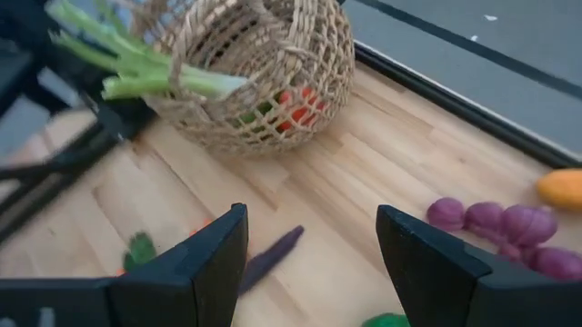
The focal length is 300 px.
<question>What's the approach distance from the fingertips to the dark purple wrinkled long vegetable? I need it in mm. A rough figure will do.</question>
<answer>245</answer>
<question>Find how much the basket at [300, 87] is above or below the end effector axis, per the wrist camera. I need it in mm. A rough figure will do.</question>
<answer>up: 20</answer>
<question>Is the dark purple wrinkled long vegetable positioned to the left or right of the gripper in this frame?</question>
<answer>left</answer>
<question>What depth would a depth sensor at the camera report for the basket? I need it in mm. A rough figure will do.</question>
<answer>348</answer>
